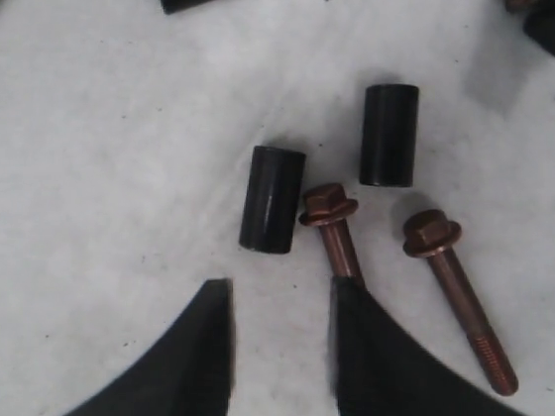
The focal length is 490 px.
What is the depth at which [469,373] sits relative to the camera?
0.640 ft

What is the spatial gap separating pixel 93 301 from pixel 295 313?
7.2 centimetres

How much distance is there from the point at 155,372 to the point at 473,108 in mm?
153

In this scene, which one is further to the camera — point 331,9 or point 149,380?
point 331,9

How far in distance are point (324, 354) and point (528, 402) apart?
85 mm

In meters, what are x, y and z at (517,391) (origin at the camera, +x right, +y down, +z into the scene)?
(0.094, 0.072, 0.198)

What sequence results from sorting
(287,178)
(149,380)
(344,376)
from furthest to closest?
1. (287,178)
2. (344,376)
3. (149,380)

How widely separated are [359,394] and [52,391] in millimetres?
131

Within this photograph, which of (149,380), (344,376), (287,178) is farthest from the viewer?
(287,178)

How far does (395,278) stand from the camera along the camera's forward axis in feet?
0.61

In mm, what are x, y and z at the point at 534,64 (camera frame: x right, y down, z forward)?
(97, -54, 184)

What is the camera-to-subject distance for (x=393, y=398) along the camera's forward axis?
0.07 meters

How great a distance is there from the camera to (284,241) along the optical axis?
16.5 centimetres

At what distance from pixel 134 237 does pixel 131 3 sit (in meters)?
0.08

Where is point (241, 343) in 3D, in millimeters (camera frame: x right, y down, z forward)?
(-13, 49, 183)

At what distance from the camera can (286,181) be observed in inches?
6.35

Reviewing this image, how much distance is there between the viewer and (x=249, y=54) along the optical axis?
171mm

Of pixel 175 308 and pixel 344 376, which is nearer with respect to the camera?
pixel 344 376

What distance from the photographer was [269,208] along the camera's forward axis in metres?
0.16

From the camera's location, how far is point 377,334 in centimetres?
8.9

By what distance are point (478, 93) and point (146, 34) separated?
4.84 inches

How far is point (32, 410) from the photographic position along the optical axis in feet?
0.58
